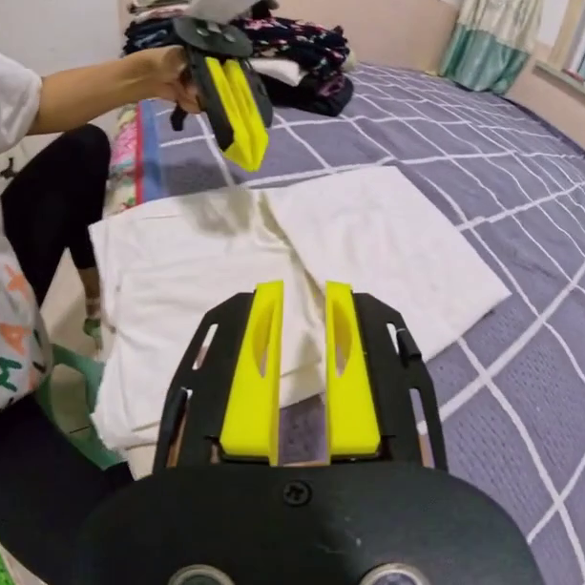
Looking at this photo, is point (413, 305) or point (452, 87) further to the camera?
point (452, 87)

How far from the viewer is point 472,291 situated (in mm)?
363

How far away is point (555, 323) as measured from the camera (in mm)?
349

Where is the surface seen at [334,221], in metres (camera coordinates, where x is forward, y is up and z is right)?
(0.413, 0.113, 0.066)

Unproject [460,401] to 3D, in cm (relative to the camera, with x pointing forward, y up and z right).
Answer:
(28.4, -14.2, 21.3)

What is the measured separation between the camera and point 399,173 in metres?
0.505

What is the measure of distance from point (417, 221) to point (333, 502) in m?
0.470

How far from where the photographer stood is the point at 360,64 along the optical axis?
139.0 centimetres

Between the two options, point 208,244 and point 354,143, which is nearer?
point 208,244

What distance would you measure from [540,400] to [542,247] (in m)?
0.412

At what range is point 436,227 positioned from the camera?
1.387 ft

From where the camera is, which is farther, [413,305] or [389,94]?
[389,94]

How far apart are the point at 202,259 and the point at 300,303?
14.5 centimetres

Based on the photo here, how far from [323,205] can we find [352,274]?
0.471 feet

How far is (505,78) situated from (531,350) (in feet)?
8.474

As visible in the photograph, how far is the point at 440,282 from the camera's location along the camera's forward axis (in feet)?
1.211

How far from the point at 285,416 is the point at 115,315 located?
239 millimetres

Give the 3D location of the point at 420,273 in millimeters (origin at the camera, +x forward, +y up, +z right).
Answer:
(375, 29, 194)

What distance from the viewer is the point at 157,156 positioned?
0.526 m

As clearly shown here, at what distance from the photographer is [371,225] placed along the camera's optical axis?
409 mm

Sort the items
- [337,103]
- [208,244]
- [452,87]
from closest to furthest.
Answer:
1. [208,244]
2. [337,103]
3. [452,87]

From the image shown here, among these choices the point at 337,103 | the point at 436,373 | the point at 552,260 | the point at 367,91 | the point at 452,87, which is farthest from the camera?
the point at 452,87

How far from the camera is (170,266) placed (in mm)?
337
